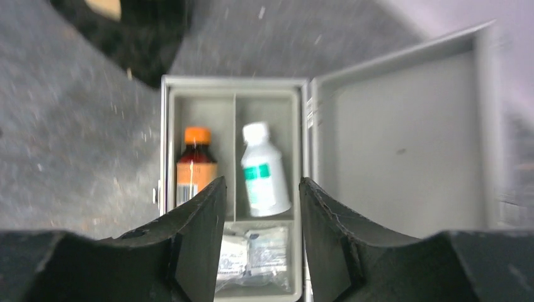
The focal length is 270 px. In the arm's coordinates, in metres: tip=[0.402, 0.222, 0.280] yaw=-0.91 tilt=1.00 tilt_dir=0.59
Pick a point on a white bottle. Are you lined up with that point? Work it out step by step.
White bottle: pixel (271, 185)
Going straight down, the gripper lands at: (252, 182)
Offset right in the image ~ 0.020 m
Offset up in the image ~ -0.003 m
Image right, in the arm's axes = (cos(yaw), sin(yaw)) = (cos(-0.91), sin(-0.91)) = (0.614, -0.790)
Image up, in the arm's axes = (-sin(yaw), cos(yaw)) = (0.790, 0.614)
Move = offset right * image right + offset up * image up = 0.020 * (0.614, -0.790) + (-0.003) * (0.790, 0.614) = (0.010, -0.018) m
Goal = tip + move = (0.402, 0.222) + (0.010, -0.018) = (0.412, 0.204) m
Length of the move = sqrt(0.010**2 + (-0.018)**2) = 0.021 m
Lined up (within 0.02 m)? 0.021 >= 0.02, so no
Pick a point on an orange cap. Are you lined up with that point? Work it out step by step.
Orange cap: pixel (197, 135)
Going straight down, the gripper lands at: (252, 182)
Offset right in the image ~ -0.058 m
Offset up in the image ~ 0.051 m
Image right, in the arm's axes = (cos(yaw), sin(yaw)) = (cos(-0.91), sin(-0.91)) = (0.614, -0.790)
Image up, in the arm's axes = (-sin(yaw), cos(yaw)) = (0.790, 0.614)
Move = offset right * image right + offset up * image up = -0.058 * (0.614, -0.790) + 0.051 * (0.790, 0.614) = (0.005, 0.077) m
Goal = tip + move = (0.402, 0.222) + (0.005, 0.077) = (0.407, 0.299) m
Length of the move = sqrt(0.005**2 + 0.077**2) = 0.077 m
Lined up (within 0.02 m)? 0.077 >= 0.02, so no
